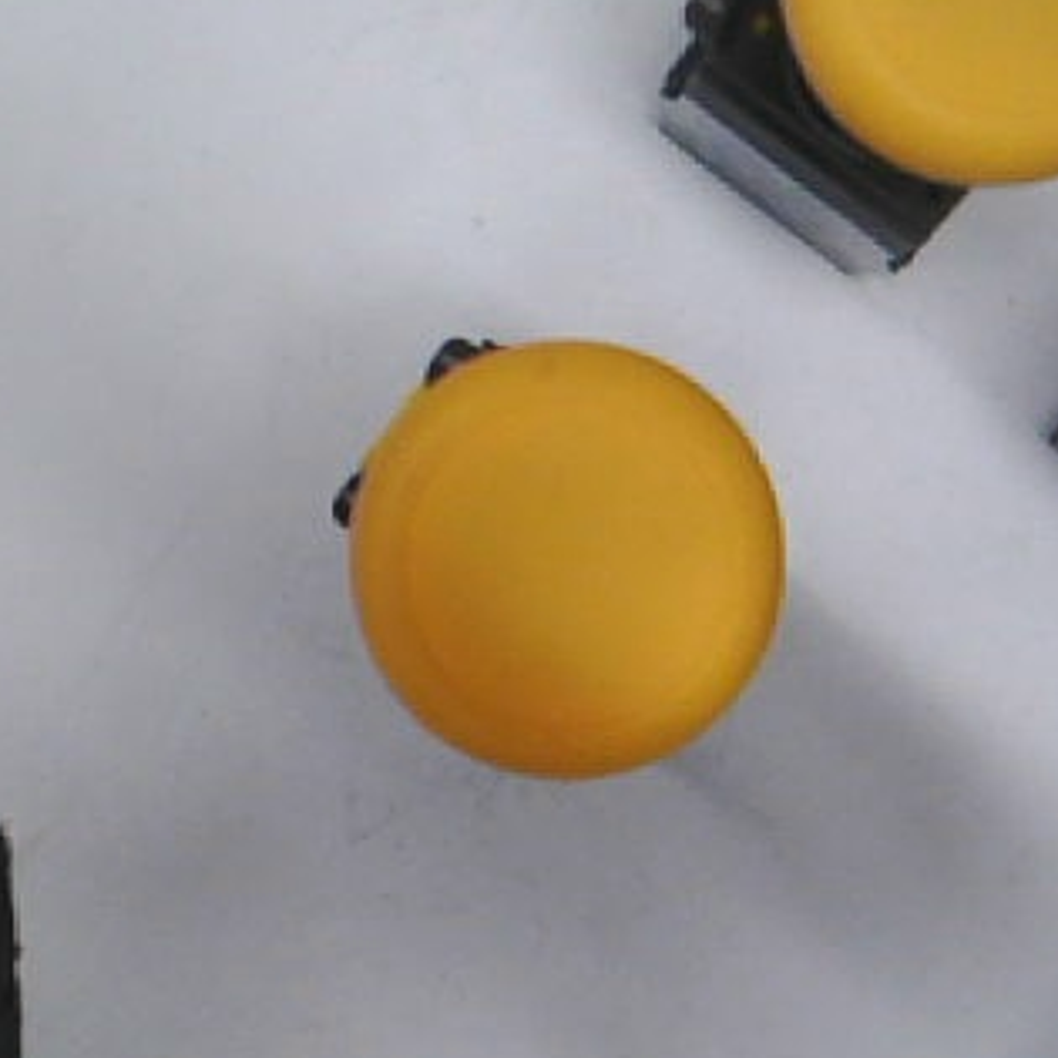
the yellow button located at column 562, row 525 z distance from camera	14.1 cm
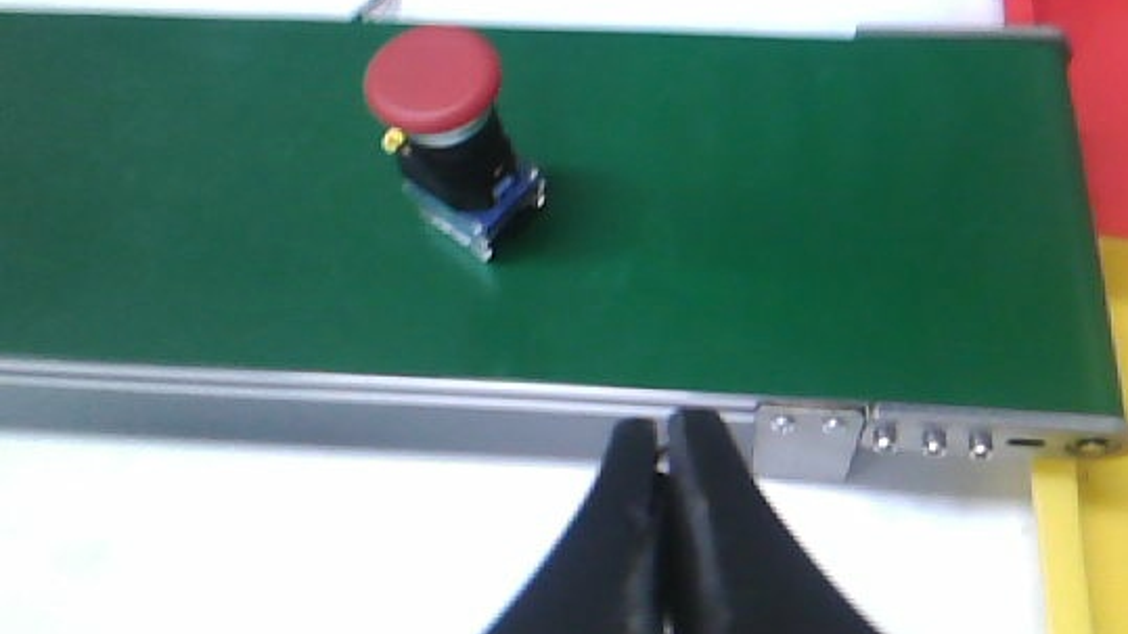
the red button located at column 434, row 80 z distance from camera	28.6 cm
